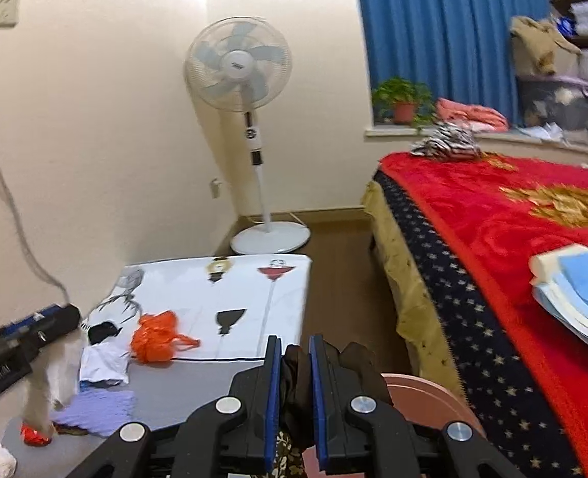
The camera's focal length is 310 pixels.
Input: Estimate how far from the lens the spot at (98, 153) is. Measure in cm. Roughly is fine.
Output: 66 centimeters
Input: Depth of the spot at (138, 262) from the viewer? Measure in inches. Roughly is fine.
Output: 32 inches
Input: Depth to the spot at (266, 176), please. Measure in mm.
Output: 1672 millimeters
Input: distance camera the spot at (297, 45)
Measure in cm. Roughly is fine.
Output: 137 centimeters
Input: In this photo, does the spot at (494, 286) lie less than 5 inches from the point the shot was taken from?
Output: No
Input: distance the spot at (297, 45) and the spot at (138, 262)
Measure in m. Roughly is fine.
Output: 1.28 meters
